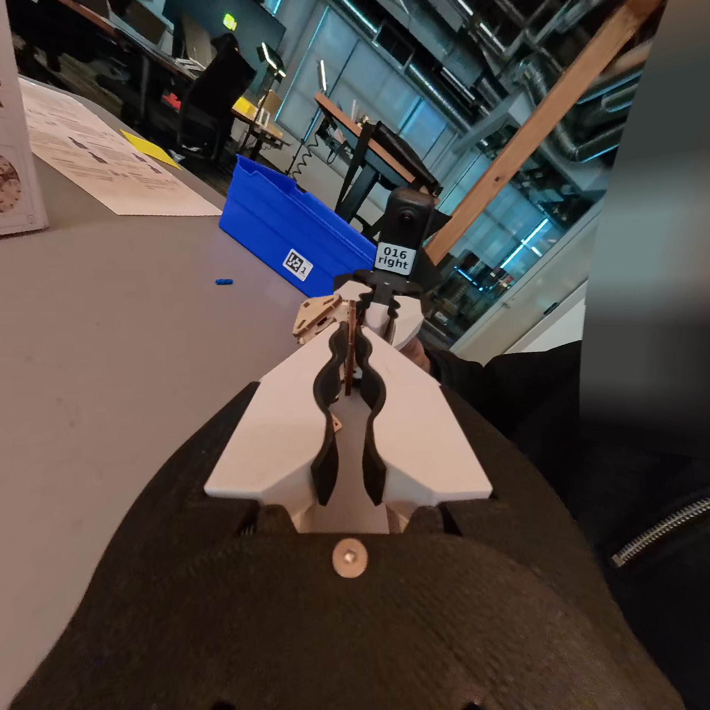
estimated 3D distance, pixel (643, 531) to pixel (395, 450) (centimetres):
23.4
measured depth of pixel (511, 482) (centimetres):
6.6
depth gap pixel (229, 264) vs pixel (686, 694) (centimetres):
24.1
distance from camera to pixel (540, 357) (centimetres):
39.7
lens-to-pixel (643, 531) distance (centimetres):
19.5
